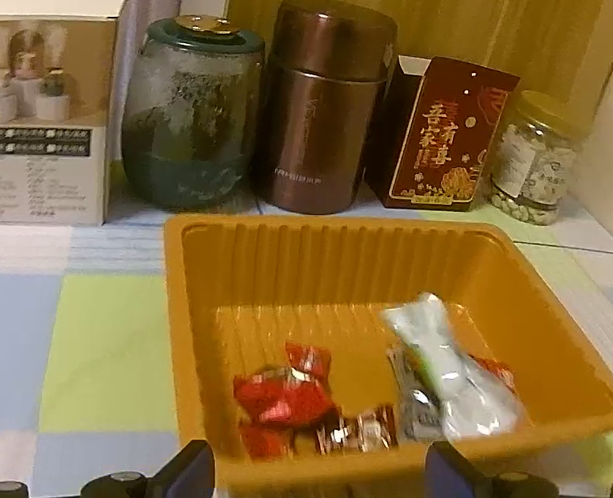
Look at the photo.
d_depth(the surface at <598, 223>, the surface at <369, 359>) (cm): 29.2
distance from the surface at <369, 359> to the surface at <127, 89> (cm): 30.3
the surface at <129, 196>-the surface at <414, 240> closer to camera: surface at <414, 240>
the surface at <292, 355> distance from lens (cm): 35.7
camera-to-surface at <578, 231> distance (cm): 62.4
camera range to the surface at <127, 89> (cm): 44.5
